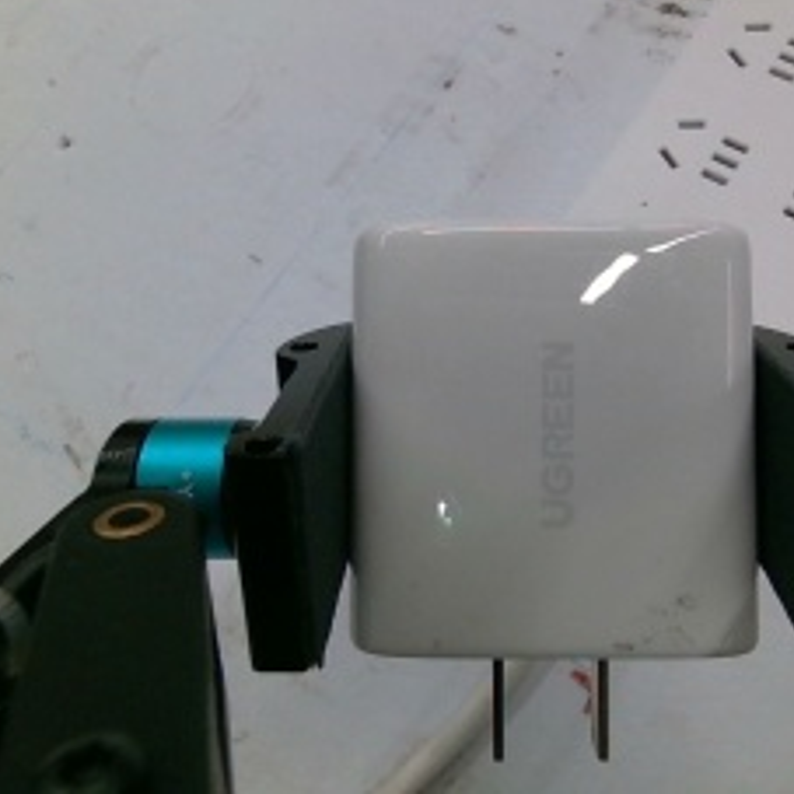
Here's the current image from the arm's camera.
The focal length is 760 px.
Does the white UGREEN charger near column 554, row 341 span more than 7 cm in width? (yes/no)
No

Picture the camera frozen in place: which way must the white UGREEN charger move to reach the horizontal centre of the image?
Left

